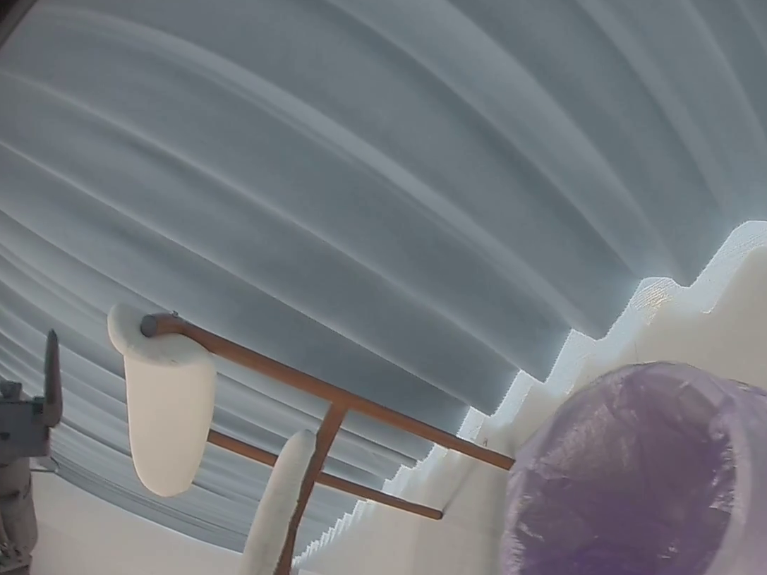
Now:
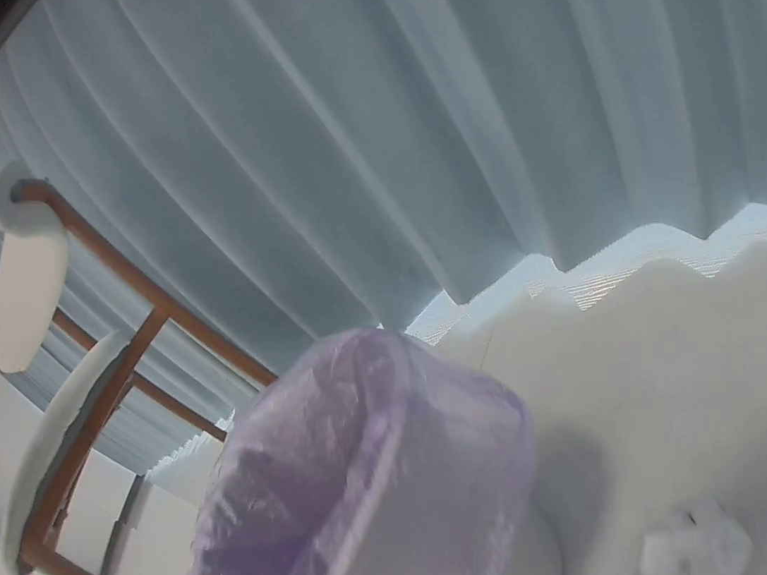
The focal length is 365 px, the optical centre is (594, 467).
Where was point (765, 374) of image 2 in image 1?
out of view
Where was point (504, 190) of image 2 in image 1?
[613, 229]
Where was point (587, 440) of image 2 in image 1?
hidden
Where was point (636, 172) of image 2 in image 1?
[721, 183]
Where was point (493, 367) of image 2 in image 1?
hidden
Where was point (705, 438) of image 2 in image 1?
out of view
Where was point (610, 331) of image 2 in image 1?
[748, 324]
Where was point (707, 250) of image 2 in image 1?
out of view
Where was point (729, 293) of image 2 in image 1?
out of view
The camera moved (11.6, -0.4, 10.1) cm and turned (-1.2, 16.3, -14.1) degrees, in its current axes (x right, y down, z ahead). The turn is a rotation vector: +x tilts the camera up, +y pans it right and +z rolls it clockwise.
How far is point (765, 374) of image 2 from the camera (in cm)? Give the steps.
Same point in image 1: out of view, so can't triangulate
Depth ≈ 38.0 cm
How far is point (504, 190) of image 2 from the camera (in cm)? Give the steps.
Same point in image 1: (613, 229)
Lens distortion: too large to triangulate
Depth ≈ 48.3 cm
